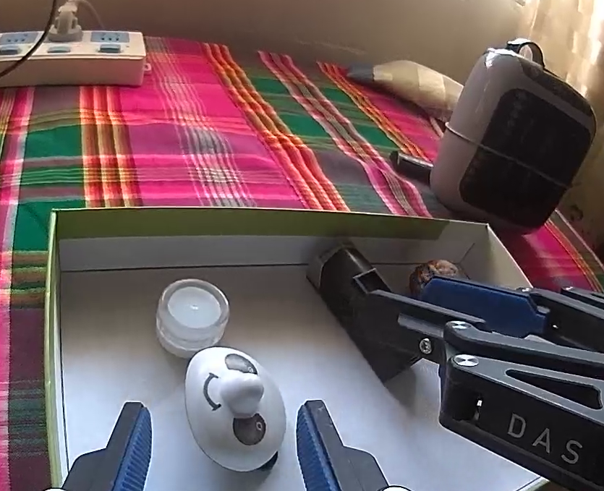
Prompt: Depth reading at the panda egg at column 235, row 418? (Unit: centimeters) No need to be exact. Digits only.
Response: 13

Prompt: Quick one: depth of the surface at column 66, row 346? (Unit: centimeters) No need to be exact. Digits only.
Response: 15

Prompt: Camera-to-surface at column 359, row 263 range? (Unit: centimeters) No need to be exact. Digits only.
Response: 21

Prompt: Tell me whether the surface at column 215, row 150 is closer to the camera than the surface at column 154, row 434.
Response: no

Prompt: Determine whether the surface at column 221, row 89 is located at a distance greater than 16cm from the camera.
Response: yes

